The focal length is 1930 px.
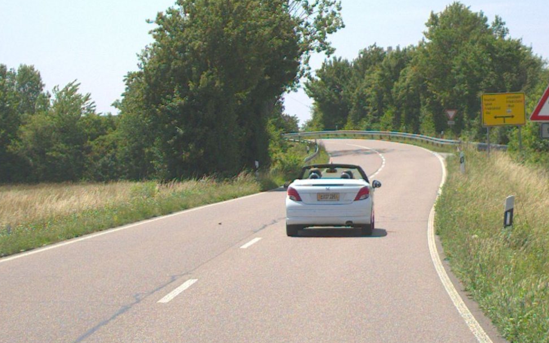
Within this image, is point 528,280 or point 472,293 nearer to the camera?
point 528,280

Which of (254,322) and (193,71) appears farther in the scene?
(193,71)

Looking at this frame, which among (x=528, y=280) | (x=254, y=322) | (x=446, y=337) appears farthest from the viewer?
(x=528, y=280)

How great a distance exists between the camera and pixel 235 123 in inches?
2998

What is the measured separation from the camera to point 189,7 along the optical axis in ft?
258

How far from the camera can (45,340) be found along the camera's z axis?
54.7ft

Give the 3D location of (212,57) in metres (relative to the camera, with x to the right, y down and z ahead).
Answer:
(-2.44, -4.45, 75.85)

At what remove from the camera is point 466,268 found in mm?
26549

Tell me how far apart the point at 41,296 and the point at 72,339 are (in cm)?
537

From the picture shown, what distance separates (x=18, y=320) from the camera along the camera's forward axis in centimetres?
1866

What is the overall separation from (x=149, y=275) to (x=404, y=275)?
11.0ft

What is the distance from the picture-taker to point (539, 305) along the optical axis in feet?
56.9

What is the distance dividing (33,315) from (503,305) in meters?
4.78

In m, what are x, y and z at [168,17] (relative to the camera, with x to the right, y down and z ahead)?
(-4.35, -6.28, 79.41)

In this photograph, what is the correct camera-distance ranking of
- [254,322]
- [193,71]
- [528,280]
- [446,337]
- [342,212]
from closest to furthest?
[446,337]
[254,322]
[528,280]
[342,212]
[193,71]

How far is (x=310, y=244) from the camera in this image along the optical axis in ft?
109

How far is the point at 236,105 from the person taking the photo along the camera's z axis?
7656 centimetres

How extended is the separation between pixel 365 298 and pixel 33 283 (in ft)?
15.2

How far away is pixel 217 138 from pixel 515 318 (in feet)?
189

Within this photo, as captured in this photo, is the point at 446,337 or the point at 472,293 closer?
the point at 446,337

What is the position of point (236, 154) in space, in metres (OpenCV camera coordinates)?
(-1.49, -0.67, 75.78)

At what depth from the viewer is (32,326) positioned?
17.9m

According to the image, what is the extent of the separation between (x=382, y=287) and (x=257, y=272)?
3.38 meters
